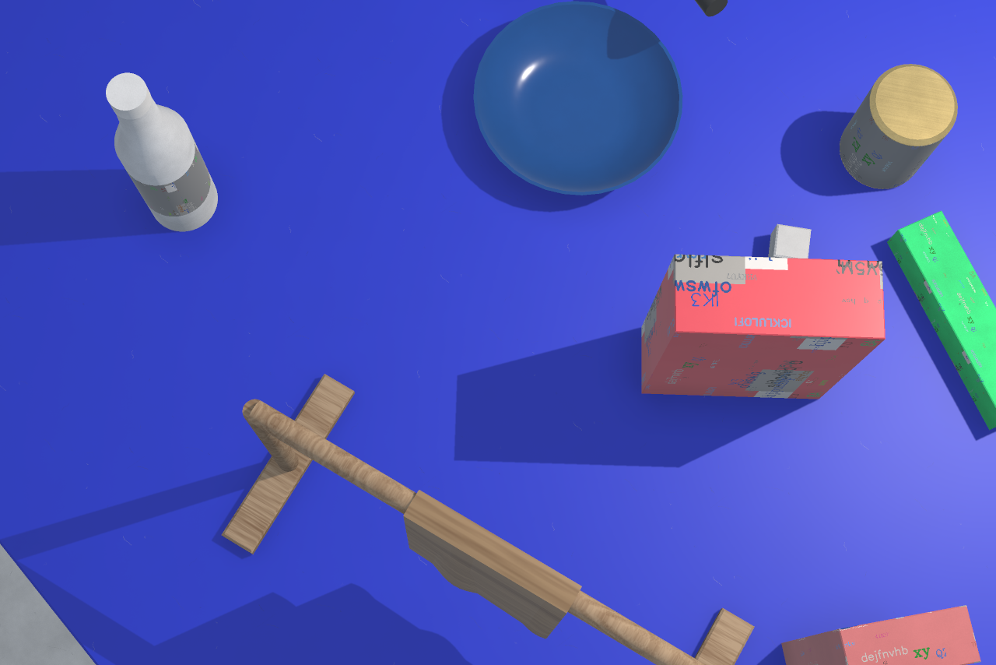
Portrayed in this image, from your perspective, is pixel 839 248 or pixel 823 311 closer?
pixel 823 311

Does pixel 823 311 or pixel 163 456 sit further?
pixel 163 456

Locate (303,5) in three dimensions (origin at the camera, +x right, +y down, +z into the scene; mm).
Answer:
(-180, -302, 1355)

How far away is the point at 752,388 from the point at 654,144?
9.29 inches

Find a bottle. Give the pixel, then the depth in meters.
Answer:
[160, 156], 1.149 meters

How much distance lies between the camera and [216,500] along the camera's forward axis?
48.67 inches

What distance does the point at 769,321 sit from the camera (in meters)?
1.07

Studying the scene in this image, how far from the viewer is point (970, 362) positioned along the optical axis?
4.089ft

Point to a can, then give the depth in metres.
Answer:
[898, 126], 1.219 metres

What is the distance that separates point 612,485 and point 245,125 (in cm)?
45.9

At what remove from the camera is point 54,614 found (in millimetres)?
2082

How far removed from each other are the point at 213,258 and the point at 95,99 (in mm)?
188

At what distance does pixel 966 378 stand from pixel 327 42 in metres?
0.64

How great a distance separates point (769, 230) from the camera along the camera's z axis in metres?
1.31

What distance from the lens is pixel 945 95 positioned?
1.23m

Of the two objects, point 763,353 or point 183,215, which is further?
point 183,215

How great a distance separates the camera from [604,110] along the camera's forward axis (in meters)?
1.33

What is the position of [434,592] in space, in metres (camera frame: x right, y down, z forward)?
(-0.053, 0.216, 1.221)

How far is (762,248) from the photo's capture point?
1.30m
